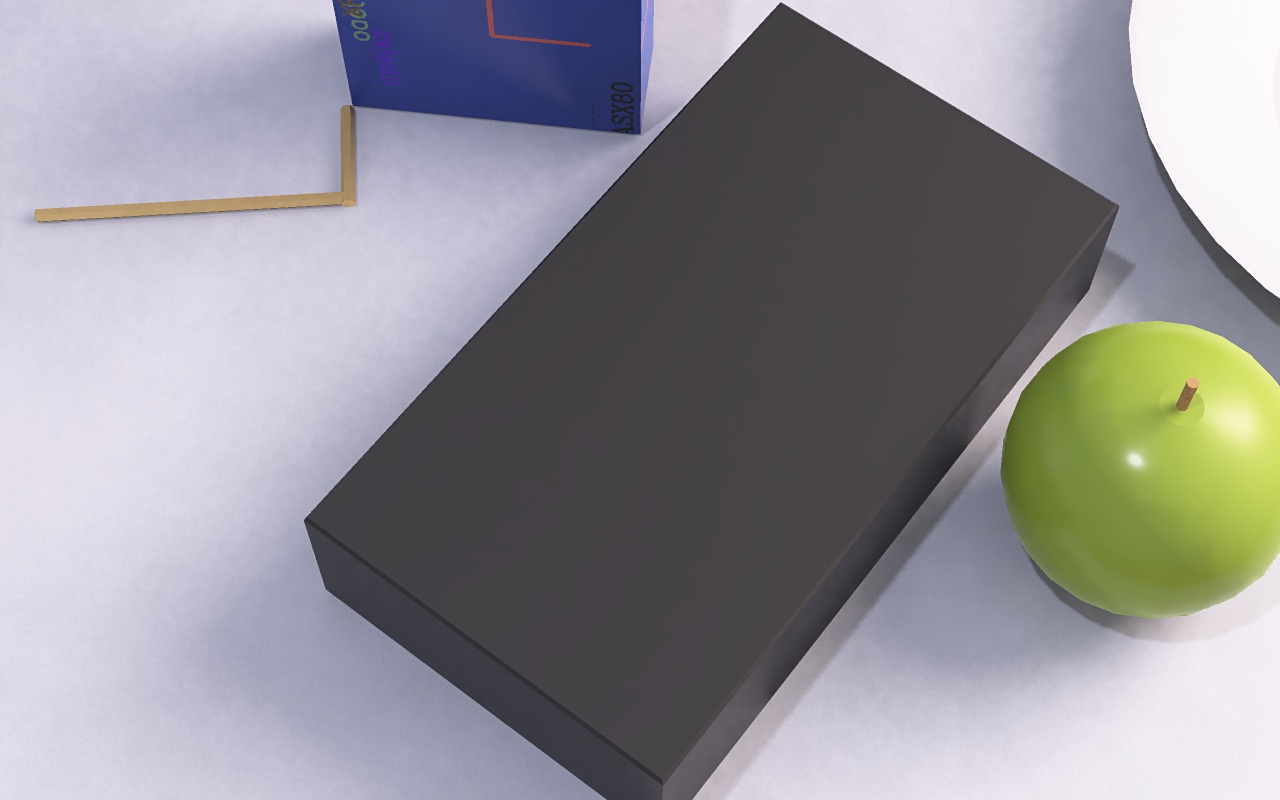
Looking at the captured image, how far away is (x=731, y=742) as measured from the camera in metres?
0.474

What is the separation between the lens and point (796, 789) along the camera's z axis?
47.6 cm

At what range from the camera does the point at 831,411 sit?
18.69 inches

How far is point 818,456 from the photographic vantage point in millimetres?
470

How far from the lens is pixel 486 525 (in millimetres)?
462

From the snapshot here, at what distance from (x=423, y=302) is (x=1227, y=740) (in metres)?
0.213

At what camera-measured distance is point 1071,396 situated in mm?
461

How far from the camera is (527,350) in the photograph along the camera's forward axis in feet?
1.580

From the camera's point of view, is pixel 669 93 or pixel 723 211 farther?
pixel 669 93

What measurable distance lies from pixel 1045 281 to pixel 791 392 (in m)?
0.064

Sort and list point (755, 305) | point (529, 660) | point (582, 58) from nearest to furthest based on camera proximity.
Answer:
1. point (529, 660)
2. point (755, 305)
3. point (582, 58)

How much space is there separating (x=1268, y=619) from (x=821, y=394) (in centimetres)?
11.6

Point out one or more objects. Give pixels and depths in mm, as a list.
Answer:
- hex key (230, 203): 542 mm

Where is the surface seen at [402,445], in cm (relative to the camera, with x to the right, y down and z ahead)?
(-5.1, 1.0, 47.1)

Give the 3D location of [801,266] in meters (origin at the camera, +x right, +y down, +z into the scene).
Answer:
(0.036, -0.030, 0.492)

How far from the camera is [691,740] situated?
44.0cm

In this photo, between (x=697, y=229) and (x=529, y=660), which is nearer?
(x=529, y=660)

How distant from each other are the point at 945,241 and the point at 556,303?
8.9cm
